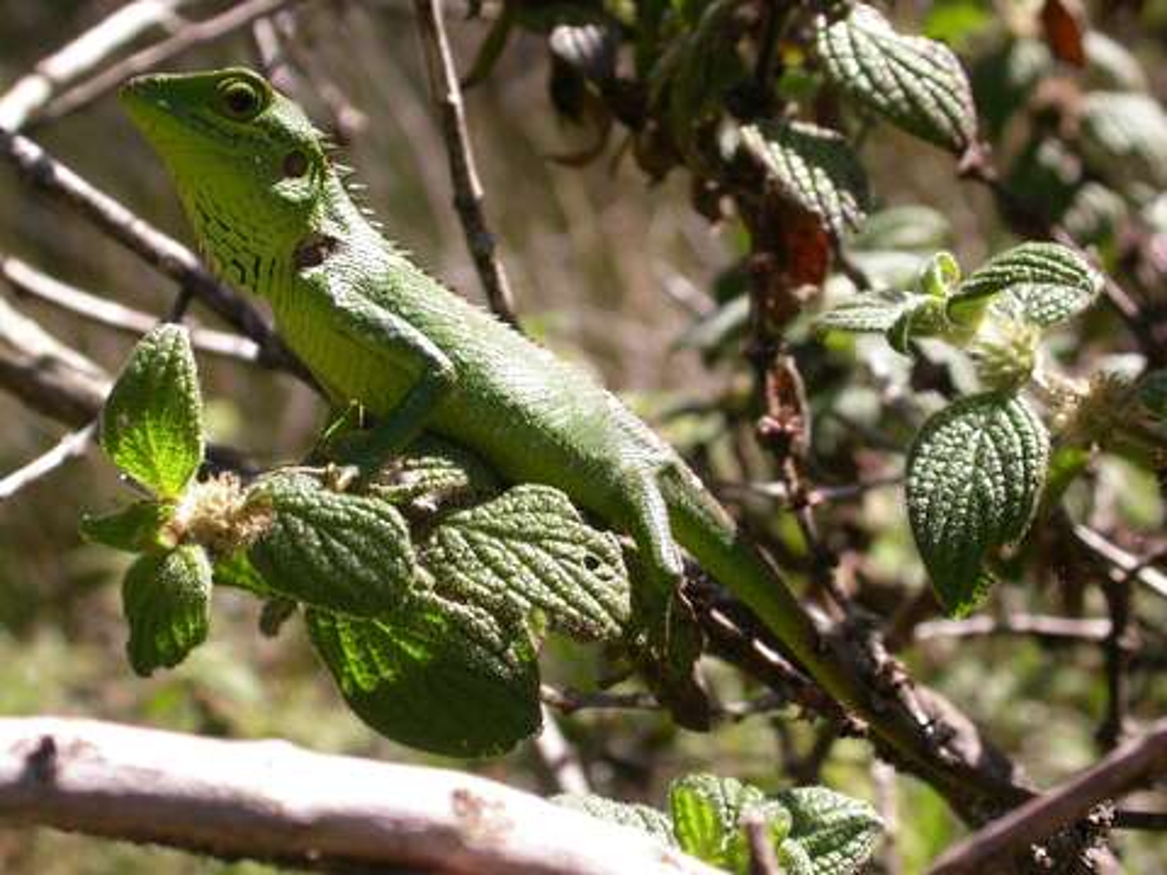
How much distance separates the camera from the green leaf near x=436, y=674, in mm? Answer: 380 mm
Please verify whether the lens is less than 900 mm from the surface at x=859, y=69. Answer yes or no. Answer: Yes
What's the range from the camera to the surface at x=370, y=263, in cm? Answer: 45.0 cm
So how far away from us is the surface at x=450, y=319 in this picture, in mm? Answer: 445 mm
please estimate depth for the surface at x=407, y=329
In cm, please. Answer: 44.0 cm
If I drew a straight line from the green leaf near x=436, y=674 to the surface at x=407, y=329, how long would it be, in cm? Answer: 8.3 cm
